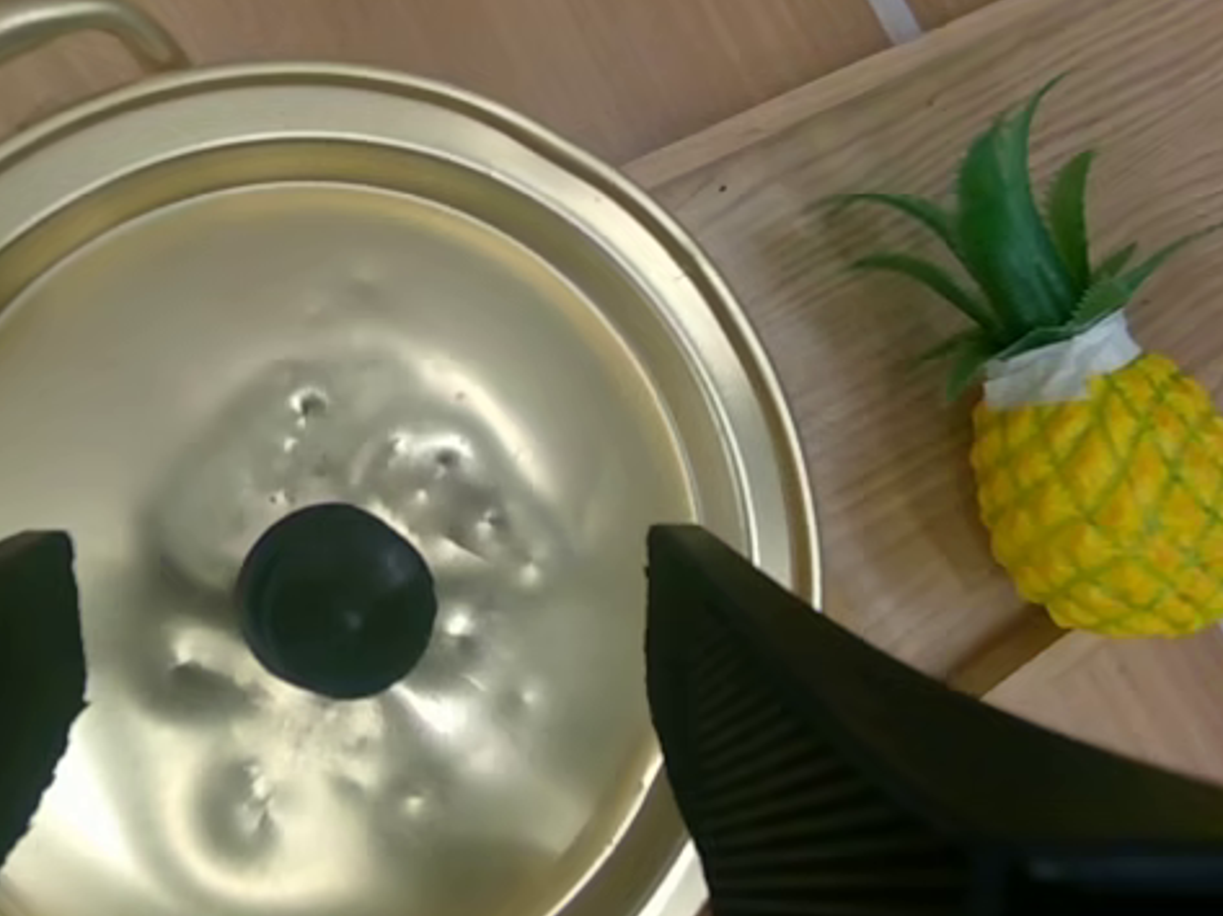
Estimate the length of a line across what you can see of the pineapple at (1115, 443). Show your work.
Actual size ≈ 11.9 cm
Endpoints: (973, 142), (1202, 626)
Size in the image = sqrt((1202 - 973)^2 + (626 - 142)^2) = 535 px
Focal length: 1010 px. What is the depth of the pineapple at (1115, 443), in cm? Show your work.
Depth = focal length * actual size / size in the image = 1010 * 11.9 / 535 = 22.5 cm
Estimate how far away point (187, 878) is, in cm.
14.5
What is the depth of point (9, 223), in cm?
14.9
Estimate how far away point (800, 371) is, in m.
0.262
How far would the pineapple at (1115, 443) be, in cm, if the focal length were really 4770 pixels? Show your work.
Depth = focal length * actual size / size in the image = 4770 * 11.9 / 535 = 106.1 cm
